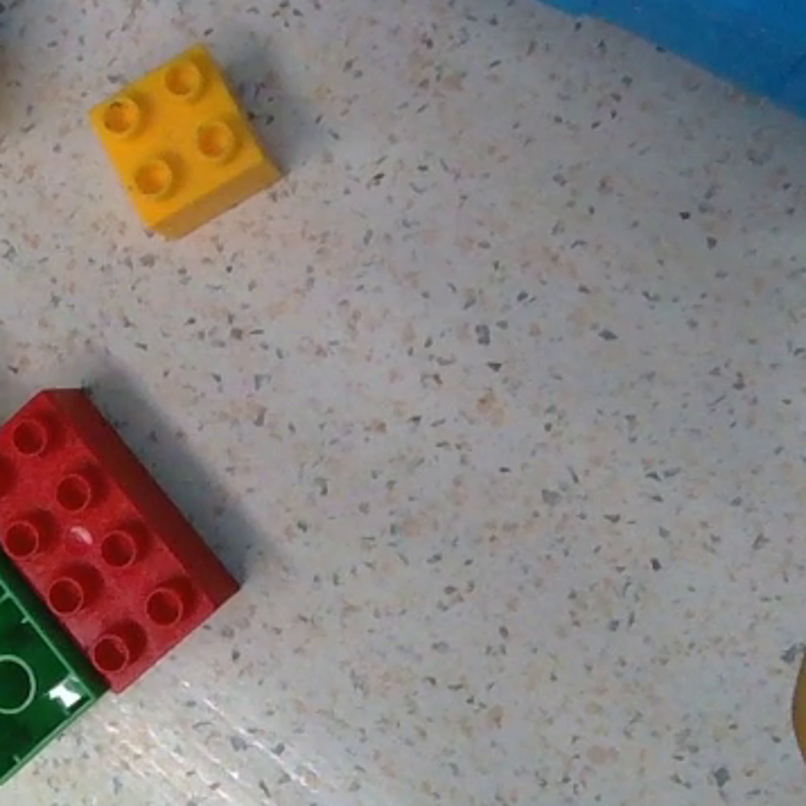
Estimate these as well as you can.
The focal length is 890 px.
**If the robot grabbed at the view's centre and missed the red brick at x=95, y=529, which way should the next attempt move, left or right?
Options: right | left**
left

**Trimming one side off the image so that the red brick at x=95, y=529 is cut out, which side goes, the left or right?
Options: right | left**
left

